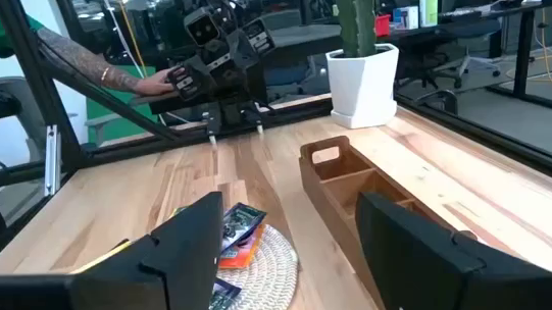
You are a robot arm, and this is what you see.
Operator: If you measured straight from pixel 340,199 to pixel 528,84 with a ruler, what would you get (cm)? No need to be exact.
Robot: 376 centimeters
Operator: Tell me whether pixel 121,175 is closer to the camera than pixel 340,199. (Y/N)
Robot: N
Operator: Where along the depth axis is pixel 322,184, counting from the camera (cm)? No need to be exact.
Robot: 39 centimeters
